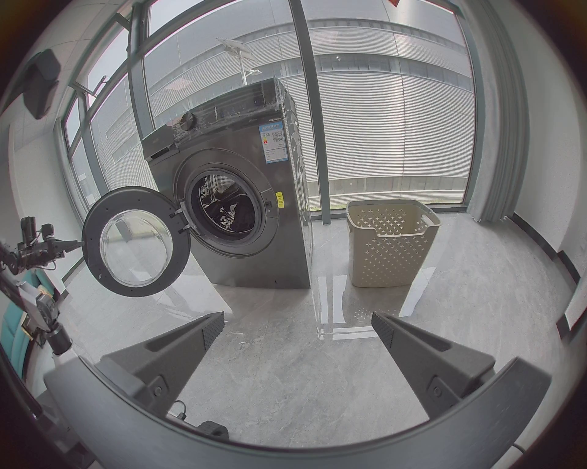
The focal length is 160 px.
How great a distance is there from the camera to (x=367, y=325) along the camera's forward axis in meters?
0.557

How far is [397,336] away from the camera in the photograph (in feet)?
0.232

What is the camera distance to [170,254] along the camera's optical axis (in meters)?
0.557

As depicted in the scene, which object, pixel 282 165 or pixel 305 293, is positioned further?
pixel 305 293

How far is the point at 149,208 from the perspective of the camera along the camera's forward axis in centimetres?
46.2

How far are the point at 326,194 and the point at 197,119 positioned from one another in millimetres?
922

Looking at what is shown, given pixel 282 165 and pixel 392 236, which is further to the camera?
pixel 392 236

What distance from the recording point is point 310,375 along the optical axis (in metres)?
0.442

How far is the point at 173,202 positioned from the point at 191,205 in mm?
82

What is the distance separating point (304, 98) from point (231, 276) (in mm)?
1199

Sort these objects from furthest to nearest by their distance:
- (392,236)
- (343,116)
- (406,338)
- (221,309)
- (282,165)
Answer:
(343,116), (221,309), (392,236), (282,165), (406,338)

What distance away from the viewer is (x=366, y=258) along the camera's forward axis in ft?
1.994

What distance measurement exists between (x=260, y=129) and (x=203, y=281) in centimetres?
93.5

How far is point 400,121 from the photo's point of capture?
0.854 m

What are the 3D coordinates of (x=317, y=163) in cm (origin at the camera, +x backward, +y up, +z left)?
(-101.5, 48.3, -15.7)

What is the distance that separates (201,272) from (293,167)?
95.7 centimetres

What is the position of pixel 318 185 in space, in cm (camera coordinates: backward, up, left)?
(-115.1, 36.9, -18.0)

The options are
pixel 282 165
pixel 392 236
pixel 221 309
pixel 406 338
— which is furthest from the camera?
pixel 221 309

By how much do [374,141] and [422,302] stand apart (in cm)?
106.9

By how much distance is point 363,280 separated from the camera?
686mm

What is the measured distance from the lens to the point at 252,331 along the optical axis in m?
0.618

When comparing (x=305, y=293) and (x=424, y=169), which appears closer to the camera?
(x=305, y=293)

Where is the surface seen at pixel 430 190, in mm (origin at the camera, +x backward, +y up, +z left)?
(-1137, 398, -1228)
